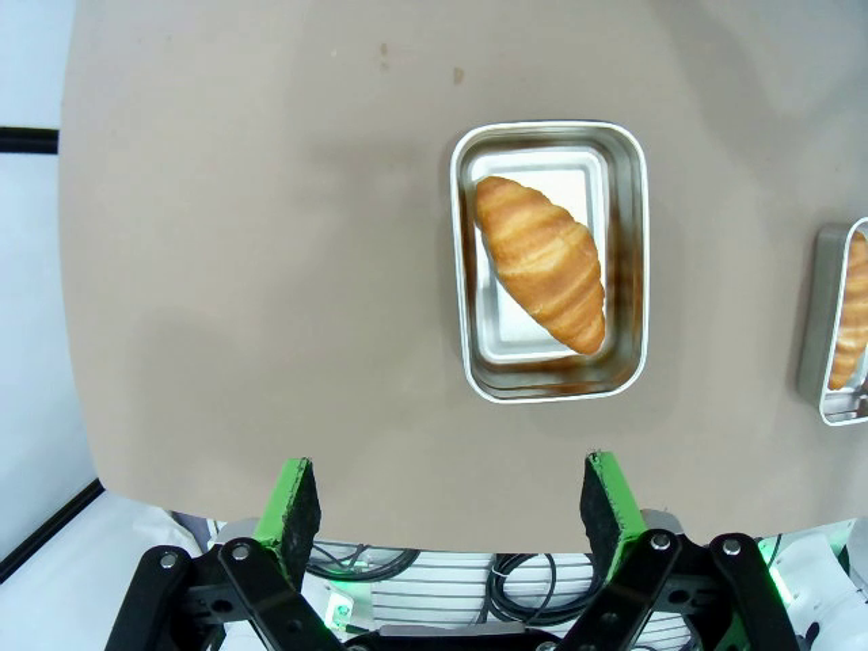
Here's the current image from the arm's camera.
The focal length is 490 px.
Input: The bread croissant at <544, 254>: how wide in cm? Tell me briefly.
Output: A grasp on the bread croissant at <544, 254> requires a jaw opening of about 6.7 centimeters.
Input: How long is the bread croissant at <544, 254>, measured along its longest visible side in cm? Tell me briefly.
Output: Measured end to end, the bread croissant at <544, 254> is approximately 12.7 centimeters.
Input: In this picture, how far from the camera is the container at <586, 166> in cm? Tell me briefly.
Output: The distance between the lens and the container at <586, 166> is 33.5 centimeters.
